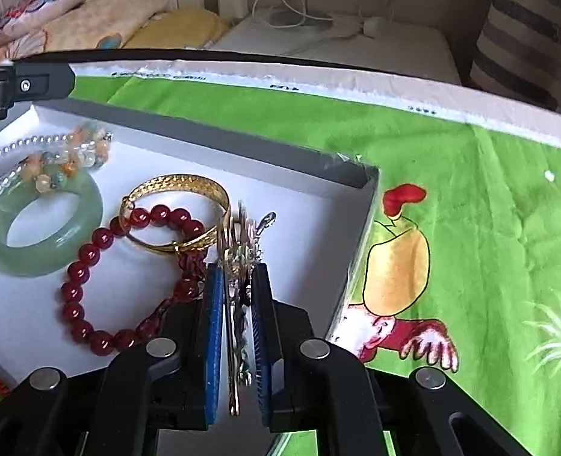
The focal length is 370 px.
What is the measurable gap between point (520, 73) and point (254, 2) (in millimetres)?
705

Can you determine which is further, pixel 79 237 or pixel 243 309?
pixel 79 237

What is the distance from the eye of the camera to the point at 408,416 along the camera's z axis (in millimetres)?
71

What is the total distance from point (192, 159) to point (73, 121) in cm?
11.6

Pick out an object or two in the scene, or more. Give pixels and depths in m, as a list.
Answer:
- green cloth (533, 270): 0.176 m

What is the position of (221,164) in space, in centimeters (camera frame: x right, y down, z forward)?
(-3.5, -3.7, 21.6)

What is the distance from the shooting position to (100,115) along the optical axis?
0.236 m

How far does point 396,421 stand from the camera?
0.072m

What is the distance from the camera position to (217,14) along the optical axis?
0.884 meters

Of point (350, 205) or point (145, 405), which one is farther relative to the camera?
point (350, 205)

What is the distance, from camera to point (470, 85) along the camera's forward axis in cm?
63.4

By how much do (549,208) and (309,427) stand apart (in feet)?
0.752

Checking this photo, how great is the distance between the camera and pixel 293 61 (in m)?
0.332

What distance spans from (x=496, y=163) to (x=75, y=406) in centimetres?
27.6

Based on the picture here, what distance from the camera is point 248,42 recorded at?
718mm

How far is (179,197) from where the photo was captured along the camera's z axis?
0.679 ft

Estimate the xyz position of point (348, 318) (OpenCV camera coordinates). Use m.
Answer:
(0.031, 0.041, 0.163)

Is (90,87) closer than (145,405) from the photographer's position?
No
